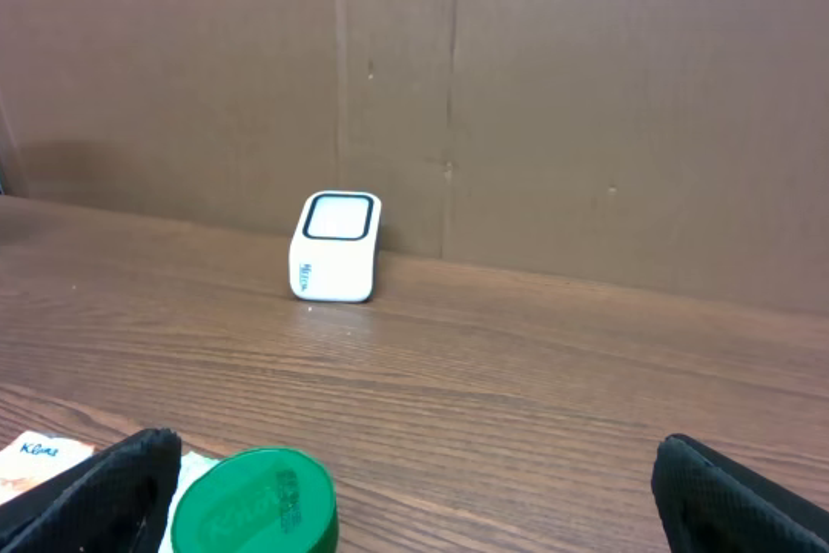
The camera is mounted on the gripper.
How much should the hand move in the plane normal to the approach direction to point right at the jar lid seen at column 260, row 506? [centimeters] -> Shift 6.6 cm to the left and 10.3 cm down.
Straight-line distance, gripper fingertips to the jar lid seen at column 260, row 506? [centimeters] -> Around 14.4 cm, I'd say.
